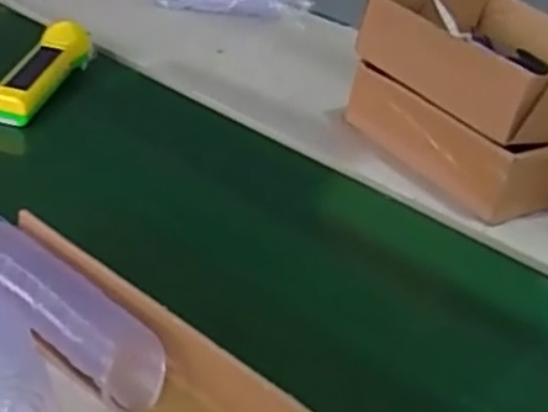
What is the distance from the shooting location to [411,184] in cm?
76.5

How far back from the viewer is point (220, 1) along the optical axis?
3.463 ft

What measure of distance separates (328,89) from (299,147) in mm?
102

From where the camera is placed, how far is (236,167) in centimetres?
73.7

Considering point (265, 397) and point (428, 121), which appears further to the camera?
point (428, 121)

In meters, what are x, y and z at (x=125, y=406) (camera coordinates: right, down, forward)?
(-0.091, 0.121, 0.473)

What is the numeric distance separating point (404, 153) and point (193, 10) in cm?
41.5

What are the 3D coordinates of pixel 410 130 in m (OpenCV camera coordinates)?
(0.131, -0.074, 0.765)

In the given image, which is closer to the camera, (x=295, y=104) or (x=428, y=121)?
(x=428, y=121)

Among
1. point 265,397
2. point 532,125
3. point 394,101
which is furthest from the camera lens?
point 394,101

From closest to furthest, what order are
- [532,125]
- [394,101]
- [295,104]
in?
1. [532,125]
2. [394,101]
3. [295,104]

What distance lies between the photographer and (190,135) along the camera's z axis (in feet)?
2.576

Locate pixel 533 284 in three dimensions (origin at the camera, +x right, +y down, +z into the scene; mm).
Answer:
(213, 64, 668)

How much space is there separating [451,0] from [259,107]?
24.7 cm

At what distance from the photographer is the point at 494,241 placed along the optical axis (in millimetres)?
707

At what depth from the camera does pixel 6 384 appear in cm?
44.4

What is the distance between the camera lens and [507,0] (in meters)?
0.889

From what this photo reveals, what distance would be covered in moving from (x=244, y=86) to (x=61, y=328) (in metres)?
0.475

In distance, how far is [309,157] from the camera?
78.6cm

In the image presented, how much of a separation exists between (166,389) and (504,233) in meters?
0.360

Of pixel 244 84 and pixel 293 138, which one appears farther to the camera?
pixel 244 84

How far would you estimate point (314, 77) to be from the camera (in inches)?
35.20

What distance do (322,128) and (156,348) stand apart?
0.396 metres
